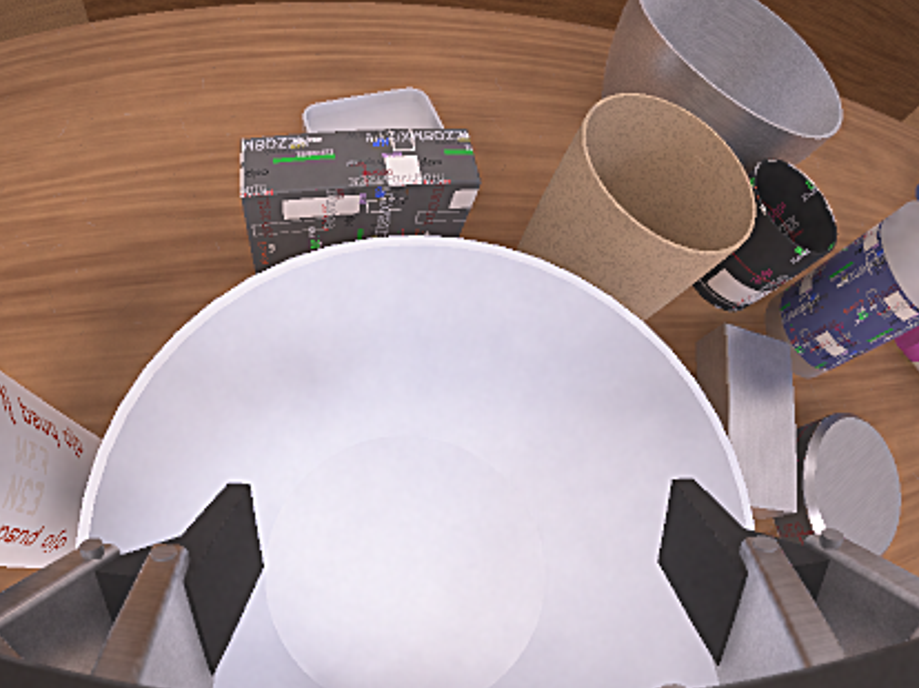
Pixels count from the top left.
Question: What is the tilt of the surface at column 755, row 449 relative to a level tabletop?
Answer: 0 deg

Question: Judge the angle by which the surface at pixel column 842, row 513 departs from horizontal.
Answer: 0 deg

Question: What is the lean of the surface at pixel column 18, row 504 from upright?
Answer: 0 deg

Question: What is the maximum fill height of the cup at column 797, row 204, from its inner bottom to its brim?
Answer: 2.6 in

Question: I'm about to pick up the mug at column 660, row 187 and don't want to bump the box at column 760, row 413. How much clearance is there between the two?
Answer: 1.5 in

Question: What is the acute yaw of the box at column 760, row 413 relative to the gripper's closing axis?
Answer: 81 deg

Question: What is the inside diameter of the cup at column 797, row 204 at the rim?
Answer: 2.2 in

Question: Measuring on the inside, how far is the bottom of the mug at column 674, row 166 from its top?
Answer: 3.6 in

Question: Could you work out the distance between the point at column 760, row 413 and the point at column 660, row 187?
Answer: 4.7 in

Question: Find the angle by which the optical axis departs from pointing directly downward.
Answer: 25 deg

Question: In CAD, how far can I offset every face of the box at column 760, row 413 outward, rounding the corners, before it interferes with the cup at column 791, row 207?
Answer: 1.0 in

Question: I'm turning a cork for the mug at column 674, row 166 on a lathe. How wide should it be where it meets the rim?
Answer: 2.9 in

